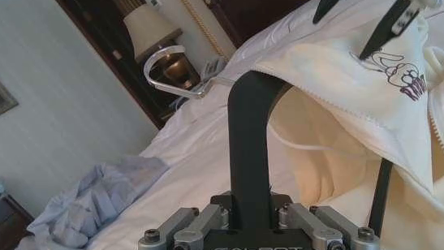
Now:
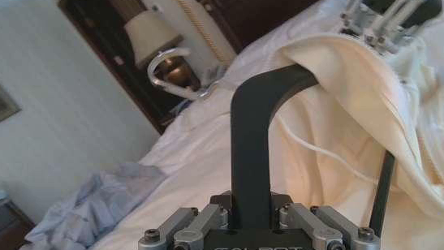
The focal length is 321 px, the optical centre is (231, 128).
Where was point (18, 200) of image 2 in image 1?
[16, 193]
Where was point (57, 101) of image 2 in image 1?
[55, 95]
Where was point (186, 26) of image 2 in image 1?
[185, 20]
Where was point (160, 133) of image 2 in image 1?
[159, 127]
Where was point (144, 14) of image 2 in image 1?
[143, 7]
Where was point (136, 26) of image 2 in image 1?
[135, 20]
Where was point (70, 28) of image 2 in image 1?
[67, 22]
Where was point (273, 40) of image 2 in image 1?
[273, 33]
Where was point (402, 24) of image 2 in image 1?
moved
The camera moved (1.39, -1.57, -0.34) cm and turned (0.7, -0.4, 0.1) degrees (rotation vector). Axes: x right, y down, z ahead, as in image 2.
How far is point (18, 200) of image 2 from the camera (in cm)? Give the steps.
Same point in image 1: (16, 193)
Lens distortion: small
Without the rotation = (16, 193) rotated by (-0.7, 0.4, -0.1) degrees = (19, 197)
Shift in y = 197 - 200 = -3 px, too small to triangulate
Depth: about 279.2 cm
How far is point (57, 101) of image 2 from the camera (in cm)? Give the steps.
Same point in image 1: (55, 95)
Lens distortion: small
Without the rotation = (55, 95) rotated by (-0.7, 0.4, -0.1) degrees = (58, 99)
Shift in y = 99 - 101 = -2 px, too small to triangulate
Depth: about 316.5 cm
